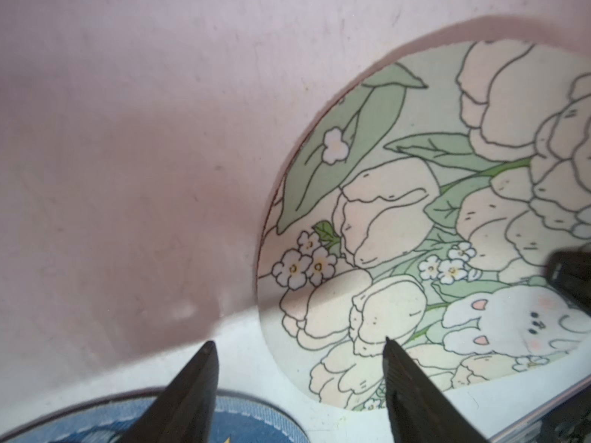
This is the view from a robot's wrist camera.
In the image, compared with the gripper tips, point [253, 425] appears lower.
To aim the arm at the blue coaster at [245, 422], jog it 2.5 cm left and 5.1 cm down.
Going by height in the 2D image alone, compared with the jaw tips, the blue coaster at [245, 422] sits lower.
